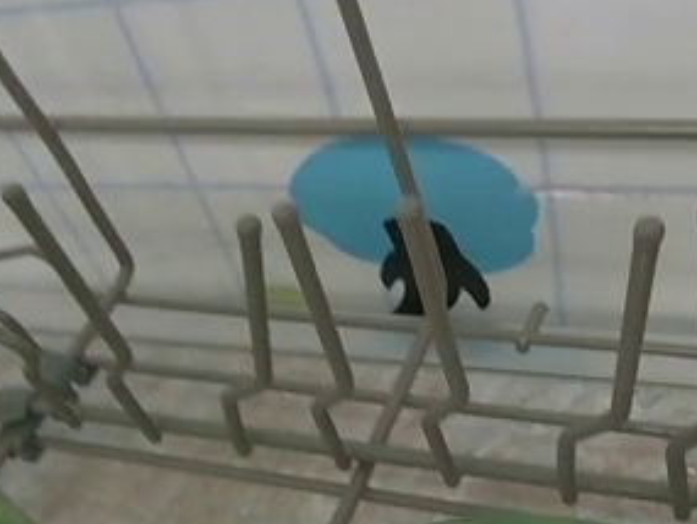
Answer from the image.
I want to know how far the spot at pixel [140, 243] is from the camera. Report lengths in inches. It's roughly 15.6in from the lens.
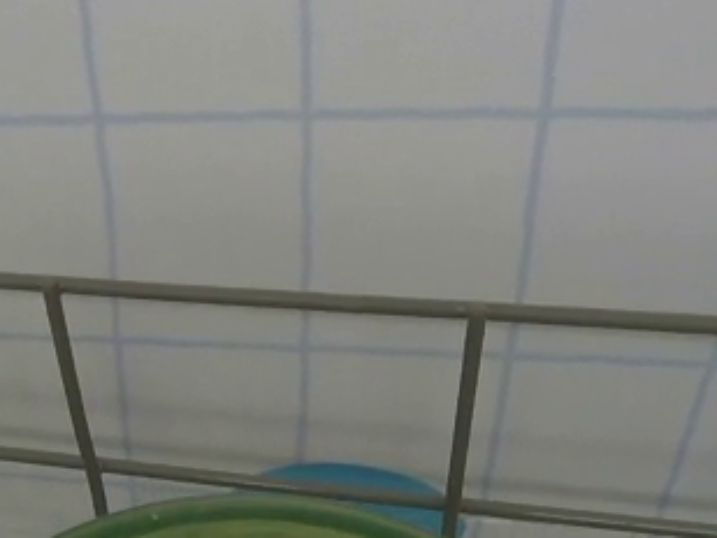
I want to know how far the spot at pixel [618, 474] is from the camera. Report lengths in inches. It's roughly 12.6in from the lens.
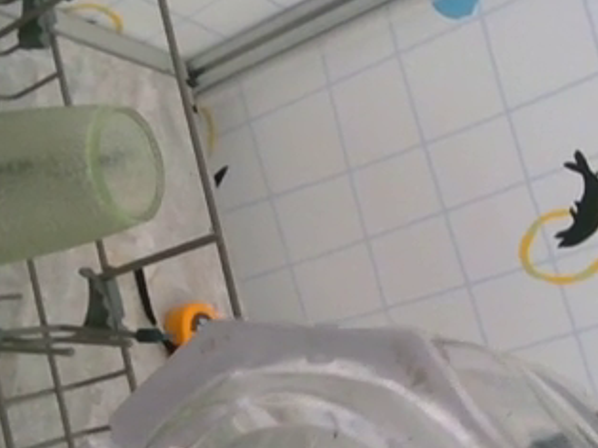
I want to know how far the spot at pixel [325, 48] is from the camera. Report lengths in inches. It's roughly 30.8in from the lens.
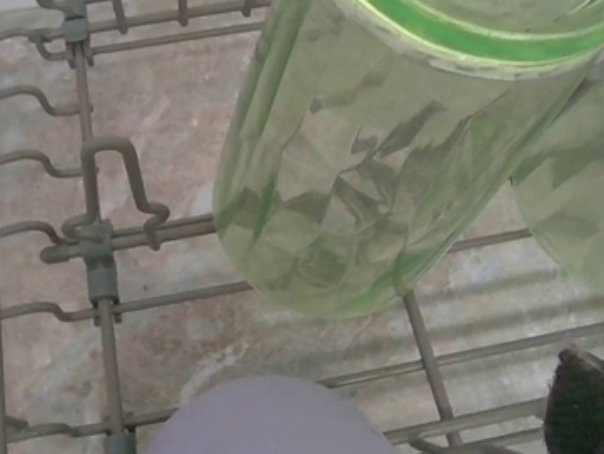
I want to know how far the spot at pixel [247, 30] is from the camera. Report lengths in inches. It's roughly 12.8in from the lens.
